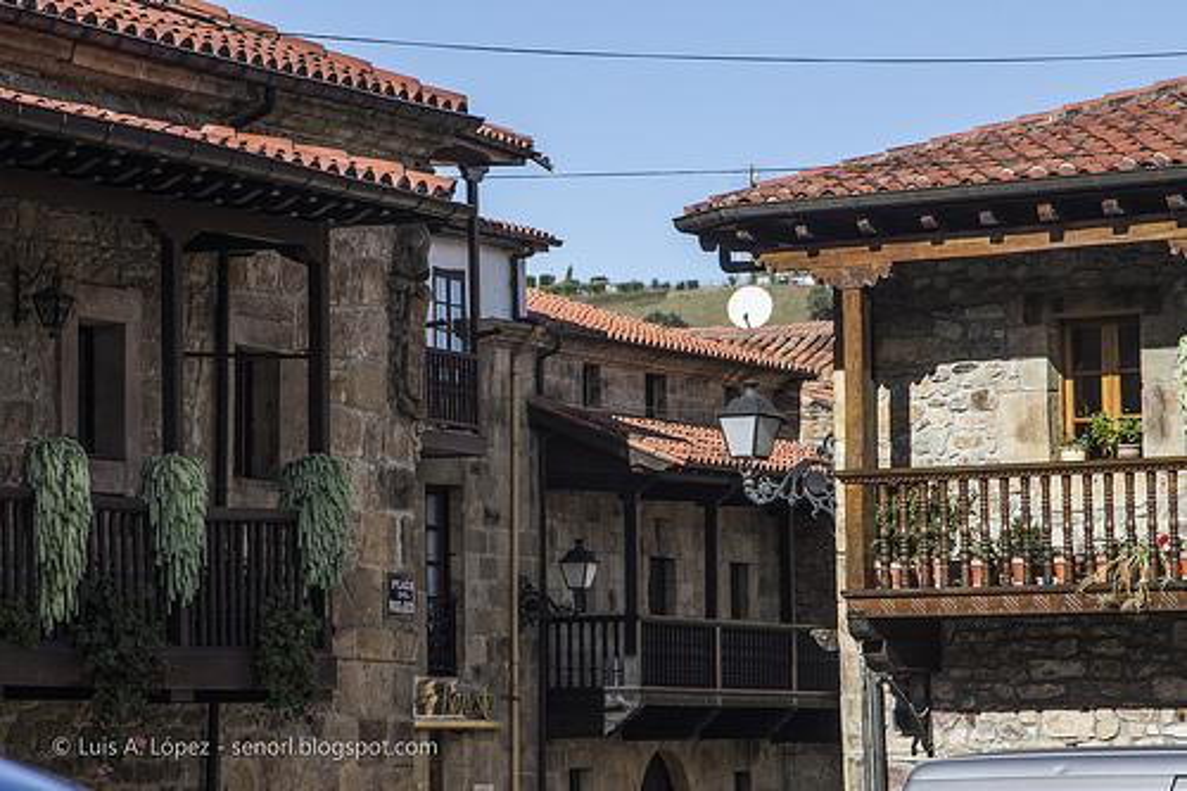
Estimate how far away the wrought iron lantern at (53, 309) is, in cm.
2100.8
